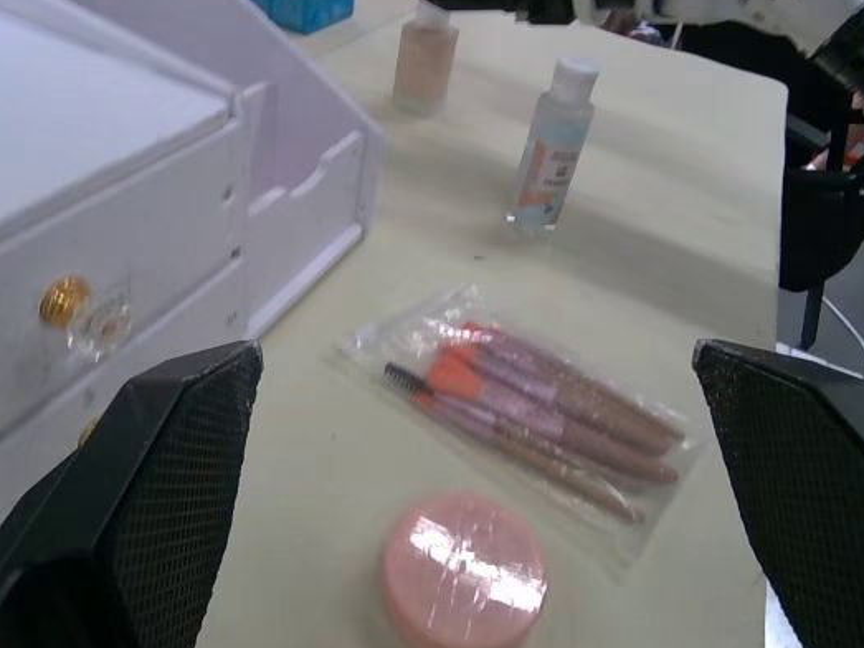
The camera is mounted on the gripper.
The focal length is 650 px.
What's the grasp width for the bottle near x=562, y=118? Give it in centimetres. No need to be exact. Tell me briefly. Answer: It's about 3 cm across.
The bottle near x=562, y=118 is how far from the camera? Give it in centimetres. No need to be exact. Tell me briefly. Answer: Maybe 35 cm.
